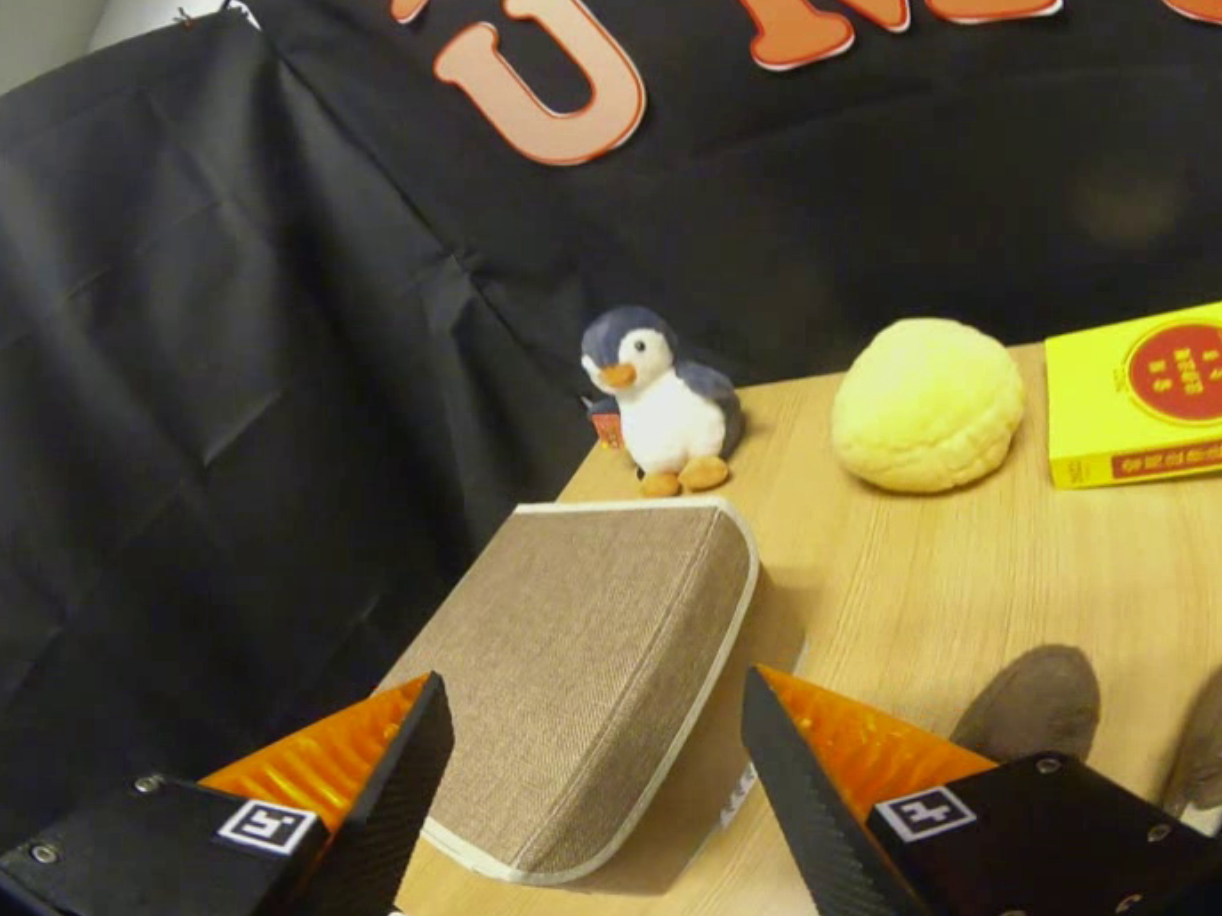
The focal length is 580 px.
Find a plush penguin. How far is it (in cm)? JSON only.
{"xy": [676, 395], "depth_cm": 62.9}
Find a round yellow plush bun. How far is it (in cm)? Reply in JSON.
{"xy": [929, 390], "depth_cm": 42.0}
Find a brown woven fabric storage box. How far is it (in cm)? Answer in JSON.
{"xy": [573, 639], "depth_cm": 32.1}
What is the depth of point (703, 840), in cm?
30.7
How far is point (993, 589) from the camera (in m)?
0.349
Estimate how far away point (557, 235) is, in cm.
91.1
